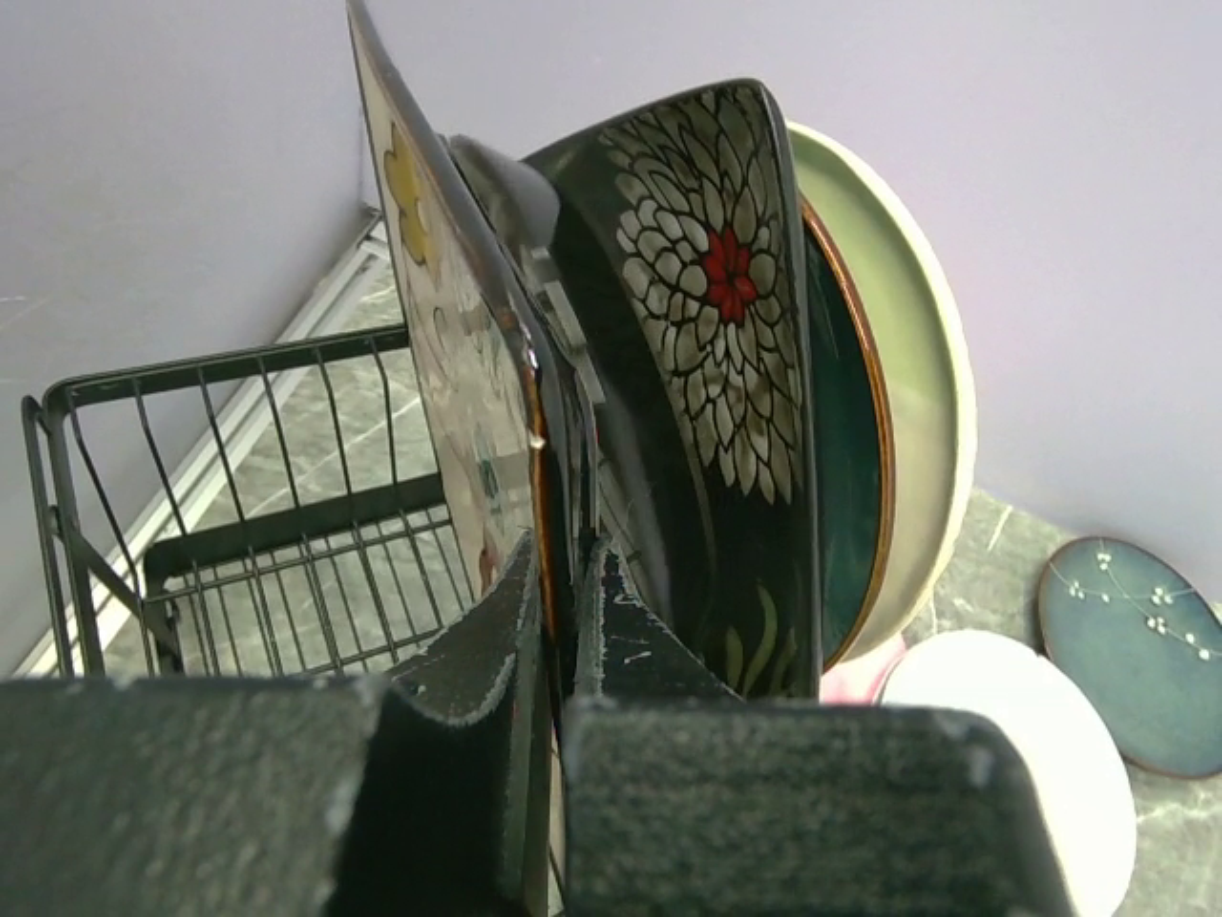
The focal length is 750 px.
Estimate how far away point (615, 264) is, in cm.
27.3
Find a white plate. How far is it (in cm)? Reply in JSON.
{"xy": [982, 673], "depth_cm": 57.2}
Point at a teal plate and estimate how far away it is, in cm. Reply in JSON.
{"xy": [1131, 631], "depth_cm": 67.7}
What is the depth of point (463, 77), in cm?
56.4
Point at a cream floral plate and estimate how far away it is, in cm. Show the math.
Position in the image: (884, 247)
Opposite edges: (871, 170), (918, 611)
Span in pixels = √((918 - 871)² + (611 - 170)²) = 443 px
Physical span ≈ 13.6 cm
Distance from the camera = focal length × physical span / span in pixels = 750 × 13.6 / 443 = 23.0 cm
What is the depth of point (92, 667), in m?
0.243
